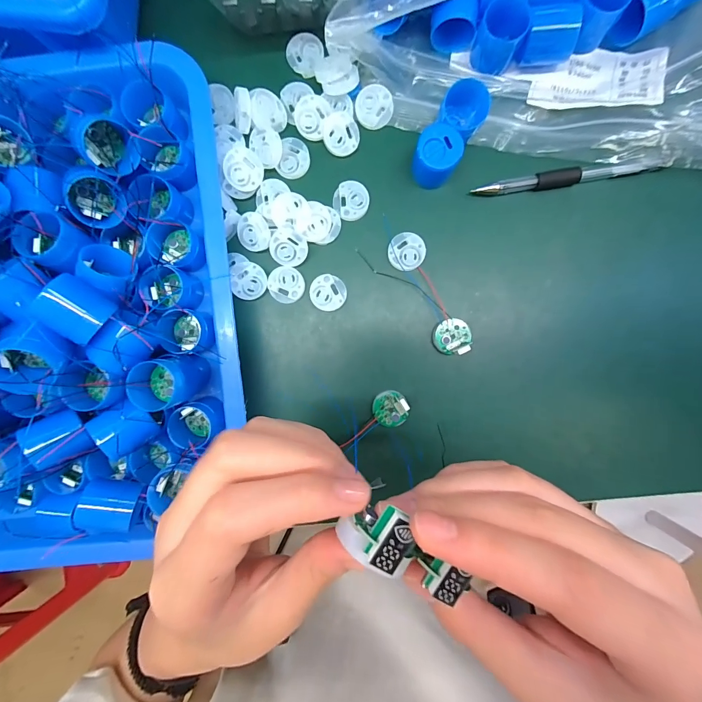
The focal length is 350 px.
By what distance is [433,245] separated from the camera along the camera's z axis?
0.25m

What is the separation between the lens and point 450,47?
0.806ft

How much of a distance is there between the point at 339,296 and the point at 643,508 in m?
1.20

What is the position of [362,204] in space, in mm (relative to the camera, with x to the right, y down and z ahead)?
(8, -104, 249)

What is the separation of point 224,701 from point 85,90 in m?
0.39

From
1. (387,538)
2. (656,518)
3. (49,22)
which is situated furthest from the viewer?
(656,518)

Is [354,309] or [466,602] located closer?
[466,602]

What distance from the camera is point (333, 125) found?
241 mm

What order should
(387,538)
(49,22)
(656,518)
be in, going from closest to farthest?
(387,538)
(49,22)
(656,518)

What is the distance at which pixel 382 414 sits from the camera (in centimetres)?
25.1

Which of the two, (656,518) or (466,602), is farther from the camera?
(656,518)

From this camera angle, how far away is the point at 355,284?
255mm

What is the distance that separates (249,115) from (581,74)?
0.749ft

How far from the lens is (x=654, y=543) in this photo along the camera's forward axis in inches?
37.74

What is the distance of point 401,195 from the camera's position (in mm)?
252

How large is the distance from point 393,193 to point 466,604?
24.0 cm

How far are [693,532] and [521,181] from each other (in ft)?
4.02

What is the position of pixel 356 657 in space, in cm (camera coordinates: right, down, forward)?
(0.3, 20.7, 23.6)

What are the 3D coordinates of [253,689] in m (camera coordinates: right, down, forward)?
(-0.061, 0.214, 0.221)

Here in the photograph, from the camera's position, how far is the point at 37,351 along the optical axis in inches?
7.40

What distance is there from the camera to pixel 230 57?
0.24m

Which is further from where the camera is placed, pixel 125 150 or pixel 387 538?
pixel 125 150

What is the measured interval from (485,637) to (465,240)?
22.7cm
